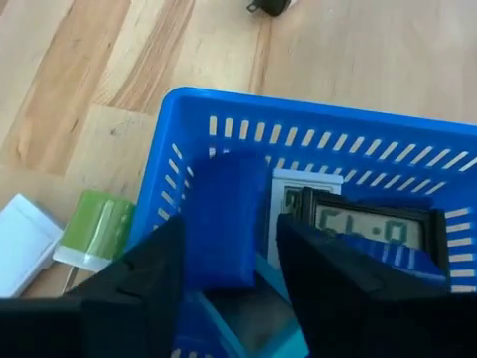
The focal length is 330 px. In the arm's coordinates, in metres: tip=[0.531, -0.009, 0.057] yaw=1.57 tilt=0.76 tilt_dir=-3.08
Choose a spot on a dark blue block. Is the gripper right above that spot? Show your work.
Dark blue block: at (233, 215)
Going straight down, the gripper lands at: (236, 245)
Offset right in the picture ~ -0.001 m
Offset up in the picture ~ 0.014 m
Picture right, in the arm's axes = (cos(yaw), sin(yaw)) = (cos(1.57), sin(1.57)) = (0.001, 1.000)
Picture up, in the arm's axes = (-sin(yaw), cos(yaw)) = (-1.000, 0.001)
Move = offset right * picture right + offset up * picture up = -0.001 * (0.001, 1.000) + 0.014 * (-1.000, 0.001) = (-0.014, -0.001) m
Target = tip + move = (0.531, -0.009) + (-0.014, -0.001) = (0.517, -0.010) m
Length of the move = sqrt((-0.014)**2 + (-0.001)**2) = 0.014 m
Lined up (within 0.02 m)? 0.014 < 0.02, so yes
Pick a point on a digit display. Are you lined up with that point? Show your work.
Digit display: at (358, 228)
Going straight down, the gripper lands at: (236, 245)
Offset right in the picture ~ 0.054 m
Offset up in the picture ~ 0.009 m
Picture right, in the arm's axes = (cos(yaw), sin(yaw)) = (cos(1.57), sin(1.57)) = (0.001, 1.000)
Picture up, in the arm's axes = (-sin(yaw), cos(yaw)) = (-1.000, 0.001)
Move = offset right * picture right + offset up * picture up = 0.054 * (0.001, 1.000) + 0.009 * (-1.000, 0.001) = (-0.009, 0.054) m
Target = tip + move = (0.531, -0.009) + (-0.009, 0.054) = (0.522, 0.045) m
Length of the move = sqrt((-0.009)**2 + 0.054**2) = 0.055 m
Lined up (within 0.02 m)? 0.055 >= 0.02, so no
